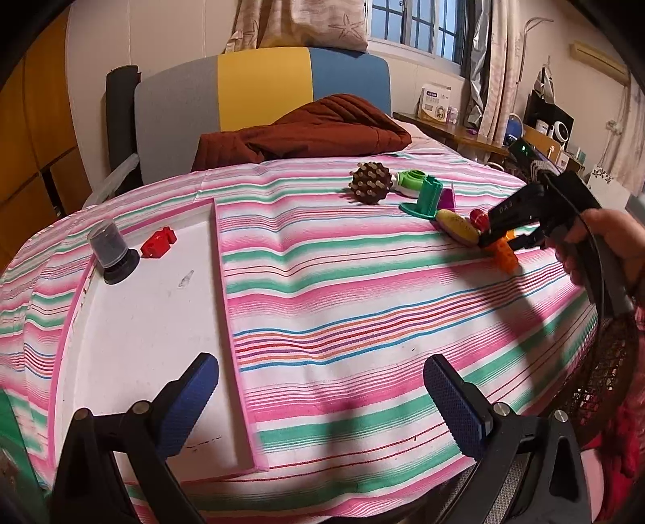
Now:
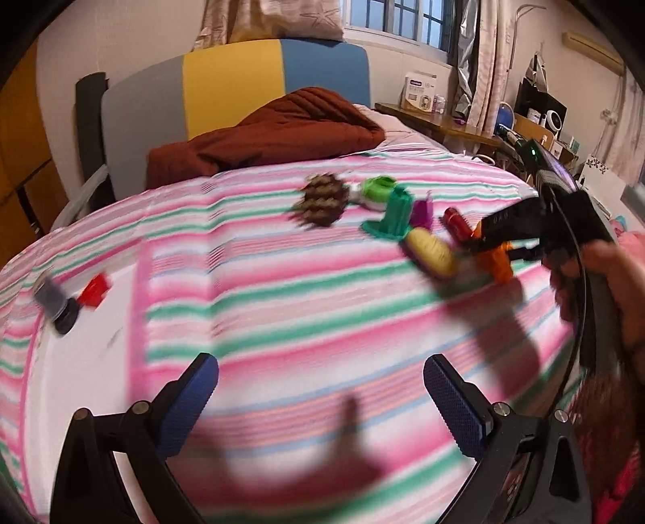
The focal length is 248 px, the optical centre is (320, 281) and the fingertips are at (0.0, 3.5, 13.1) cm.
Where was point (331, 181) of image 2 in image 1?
[378, 167]
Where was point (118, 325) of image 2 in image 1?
[189, 268]
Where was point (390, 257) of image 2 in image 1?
[426, 228]
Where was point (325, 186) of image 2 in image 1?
[374, 171]
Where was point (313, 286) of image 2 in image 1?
[370, 242]
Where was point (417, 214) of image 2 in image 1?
[443, 201]
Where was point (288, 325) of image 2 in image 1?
[354, 266]
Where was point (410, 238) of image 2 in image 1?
[440, 216]
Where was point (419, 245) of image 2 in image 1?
[448, 220]
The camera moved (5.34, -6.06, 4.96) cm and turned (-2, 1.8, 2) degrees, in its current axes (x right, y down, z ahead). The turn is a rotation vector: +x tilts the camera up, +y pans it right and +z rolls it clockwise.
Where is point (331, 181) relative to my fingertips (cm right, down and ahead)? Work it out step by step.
In image 1: (378, 167)
Lens distortion: too large to triangulate
Estimated depth: about 26.7 cm
Right of the camera: about 1.2 cm
Down from the camera: about -11.5 cm
Offset = (right, down, depth) - fingertips = (1.2, -11.5, 26.7) - (0.0, 3.5, 13.1) = (1.2, -15.0, 13.6) cm
Between the fingers? no
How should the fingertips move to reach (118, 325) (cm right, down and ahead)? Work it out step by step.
In image 1: (189, 268)
Lens distortion: too large to triangulate
Estimated depth: about 18.3 cm
Right of the camera: about -20.1 cm
Down from the camera: about 4.3 cm
Offset = (right, down, depth) - fingertips = (-20.1, 4.3, 18.3) - (0.0, 3.5, 13.1) = (-20.1, 0.8, 5.2) cm
Between the fingers? no
